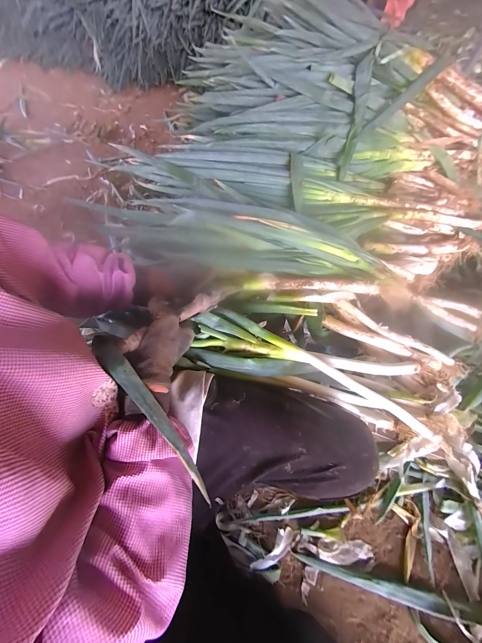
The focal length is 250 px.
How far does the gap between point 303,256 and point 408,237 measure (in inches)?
15.58

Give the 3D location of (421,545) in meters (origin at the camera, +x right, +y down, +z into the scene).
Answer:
(0.466, 0.579, 0.705)

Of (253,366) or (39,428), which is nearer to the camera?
(39,428)

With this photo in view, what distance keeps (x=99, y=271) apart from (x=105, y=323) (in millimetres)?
136

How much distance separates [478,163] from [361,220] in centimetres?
49.9

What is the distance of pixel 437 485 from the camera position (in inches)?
28.45

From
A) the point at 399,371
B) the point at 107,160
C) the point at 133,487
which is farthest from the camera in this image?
the point at 107,160

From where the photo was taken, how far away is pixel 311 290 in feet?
1.767

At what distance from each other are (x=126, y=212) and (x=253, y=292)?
15.10 inches

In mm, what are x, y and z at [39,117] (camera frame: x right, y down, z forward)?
(-1286, -1292, 1458)

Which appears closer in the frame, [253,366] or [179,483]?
[179,483]

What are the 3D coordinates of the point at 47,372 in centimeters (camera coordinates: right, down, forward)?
(-18.7, 4.8, 23.6)

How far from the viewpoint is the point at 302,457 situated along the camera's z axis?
1.261 feet

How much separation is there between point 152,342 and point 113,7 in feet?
7.718

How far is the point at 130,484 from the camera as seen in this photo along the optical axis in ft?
0.874

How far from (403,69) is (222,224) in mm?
663

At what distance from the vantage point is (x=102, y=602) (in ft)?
0.711

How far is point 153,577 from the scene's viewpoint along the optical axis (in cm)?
25.0

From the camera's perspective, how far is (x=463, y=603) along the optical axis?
2.149 ft

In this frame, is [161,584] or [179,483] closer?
[161,584]

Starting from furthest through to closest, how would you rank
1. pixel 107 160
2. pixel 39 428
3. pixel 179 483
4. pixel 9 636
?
pixel 107 160
pixel 179 483
pixel 39 428
pixel 9 636

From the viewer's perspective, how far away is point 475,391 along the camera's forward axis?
70.4cm

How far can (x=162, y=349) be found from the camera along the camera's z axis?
0.323 metres
